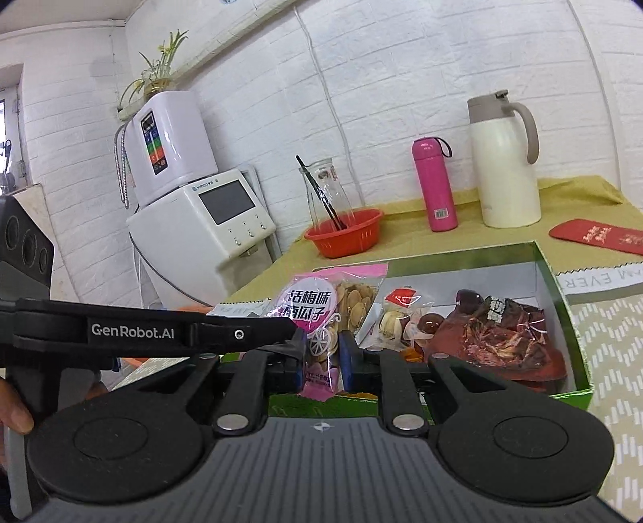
Operator: Please tell me whether the surface at <310, 143> or the surface at <453, 48> is farther from the camera.
Robot: surface at <310, 143>
Operator: Which of the surface at <353, 285> and the surface at <414, 153> is the camera farther from?
Robot: surface at <414, 153>
Operator: Looking at this photo, what's the depth of the surface at <390, 246> (centimetres)? Round it. Number only.
Robot: 61
Operator: How far does the surface at <161, 83> lie from the point of view of this shot (centimetres)? Round it. Number only.
Robot: 68
Operator: How distant is the surface at <161, 83> from the surface at <353, 285> (centimetres)? Round it. Number only.
Robot: 90
